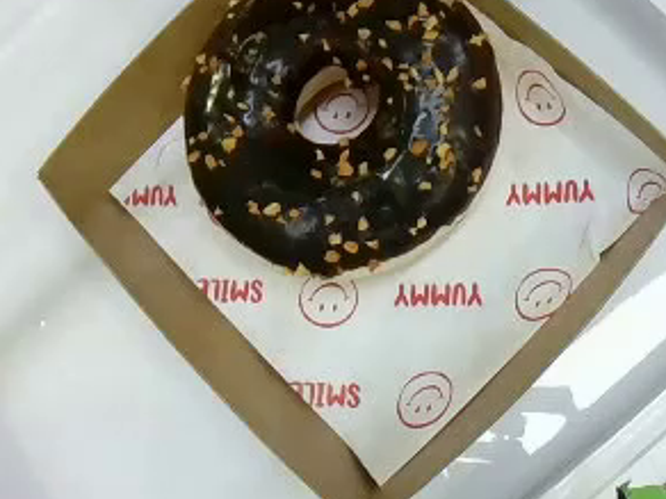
Work out which of the point at (x=432, y=169) and the point at (x=516, y=108) is closer to the camera.
Answer:
the point at (x=432, y=169)
Need depth of the point at (x=370, y=349) from the camera.
Answer:
24.2 centimetres
Estimate depth: the point at (x=233, y=187).
Answer:
22.8 centimetres
Tell me the distance from the camera to the point at (x=306, y=386).
Answer:
24.4 centimetres
Find the depth of the point at (x=58, y=395).
Answer:
26.0 centimetres
what is distance of the point at (x=201, y=311) to the camera
Answer:
24.6 centimetres
